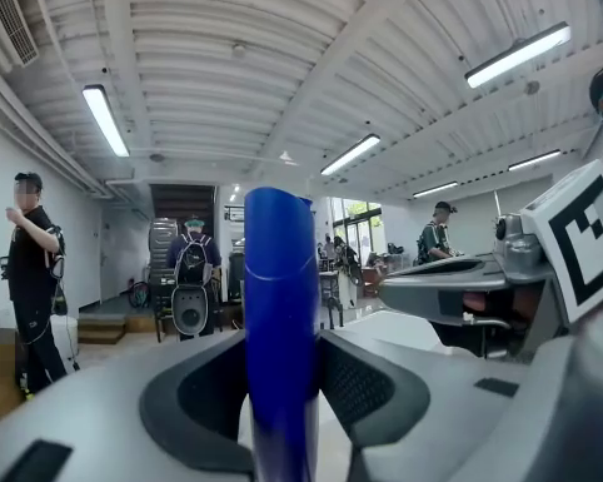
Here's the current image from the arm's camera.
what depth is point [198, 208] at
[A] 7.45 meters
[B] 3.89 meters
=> B
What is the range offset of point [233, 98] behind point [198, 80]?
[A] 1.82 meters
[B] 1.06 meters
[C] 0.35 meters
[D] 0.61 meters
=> C
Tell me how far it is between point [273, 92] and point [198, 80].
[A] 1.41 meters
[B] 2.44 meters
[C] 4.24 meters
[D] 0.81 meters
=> D
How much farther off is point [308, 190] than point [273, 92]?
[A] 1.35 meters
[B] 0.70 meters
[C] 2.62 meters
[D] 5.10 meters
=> C
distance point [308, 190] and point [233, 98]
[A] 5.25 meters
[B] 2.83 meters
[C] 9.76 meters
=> B
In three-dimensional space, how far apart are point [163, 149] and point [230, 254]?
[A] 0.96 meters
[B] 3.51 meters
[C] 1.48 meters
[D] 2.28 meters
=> D
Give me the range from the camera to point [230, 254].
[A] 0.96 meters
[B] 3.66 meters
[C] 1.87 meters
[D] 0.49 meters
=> B
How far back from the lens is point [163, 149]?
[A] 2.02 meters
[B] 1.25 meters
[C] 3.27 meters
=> A
